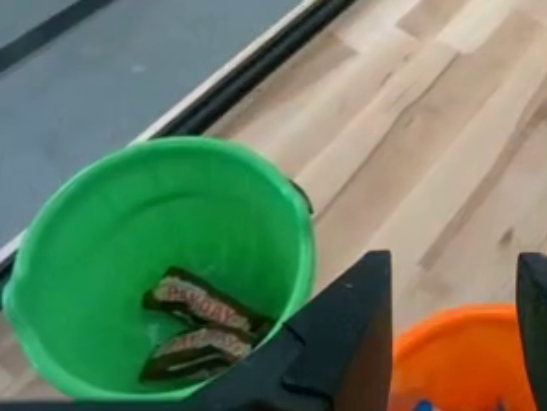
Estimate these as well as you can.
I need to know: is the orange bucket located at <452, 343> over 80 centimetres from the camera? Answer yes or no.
No.
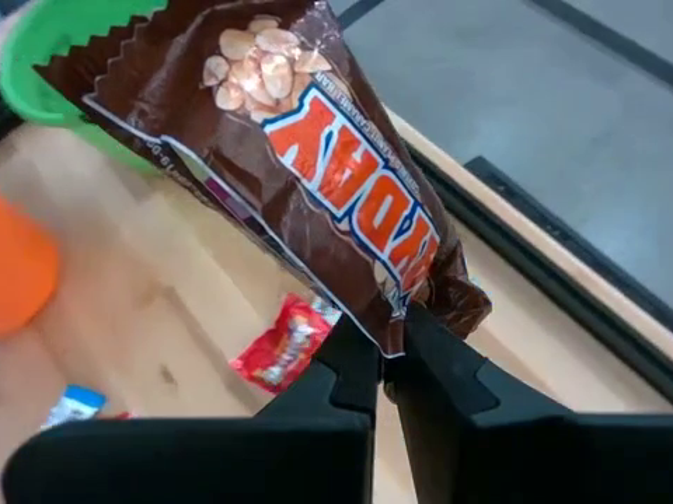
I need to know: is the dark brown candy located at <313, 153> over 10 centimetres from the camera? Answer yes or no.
No.
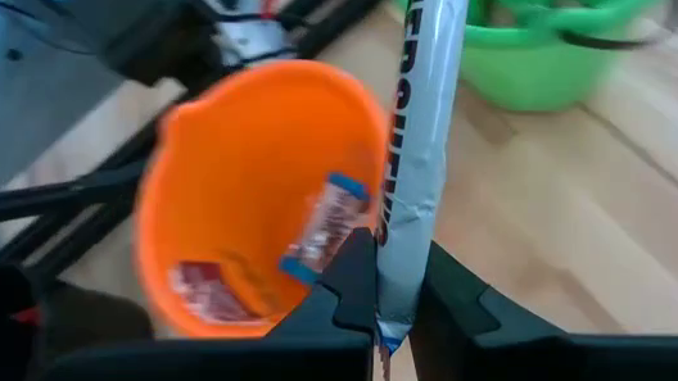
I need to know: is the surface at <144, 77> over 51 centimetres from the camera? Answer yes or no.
No.
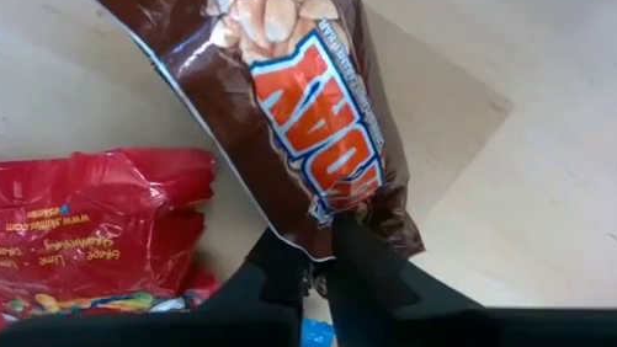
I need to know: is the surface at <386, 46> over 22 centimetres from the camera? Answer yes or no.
No.
